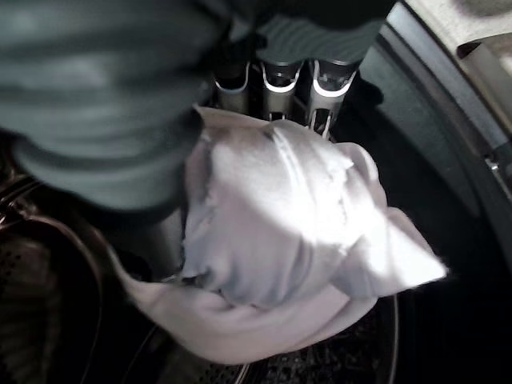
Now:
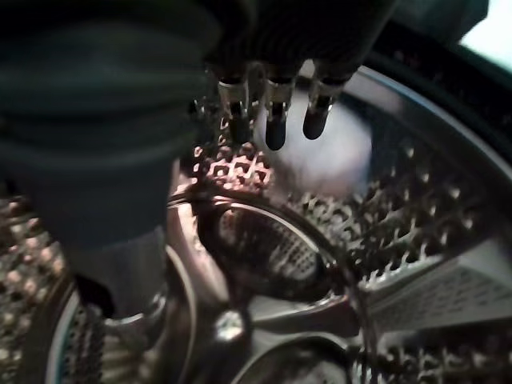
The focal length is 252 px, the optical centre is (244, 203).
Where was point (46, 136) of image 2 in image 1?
on the gripper
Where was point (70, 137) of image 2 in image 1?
on the gripper
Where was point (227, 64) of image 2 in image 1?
on the gripper
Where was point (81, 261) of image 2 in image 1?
on the gripper
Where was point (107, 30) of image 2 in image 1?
on the gripper
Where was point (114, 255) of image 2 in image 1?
on the gripper
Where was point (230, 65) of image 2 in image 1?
on the gripper
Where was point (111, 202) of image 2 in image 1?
on the gripper
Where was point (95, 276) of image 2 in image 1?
on the gripper
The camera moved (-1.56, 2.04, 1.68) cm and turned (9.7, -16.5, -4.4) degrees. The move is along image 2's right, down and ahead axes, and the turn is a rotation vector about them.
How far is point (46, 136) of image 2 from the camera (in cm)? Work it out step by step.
In image 1: it moves with the camera, so can't triangulate
Depth ≈ 4.7 cm
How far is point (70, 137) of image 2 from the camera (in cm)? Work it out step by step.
In image 1: it moves with the camera, so can't triangulate
Depth ≈ 4.8 cm
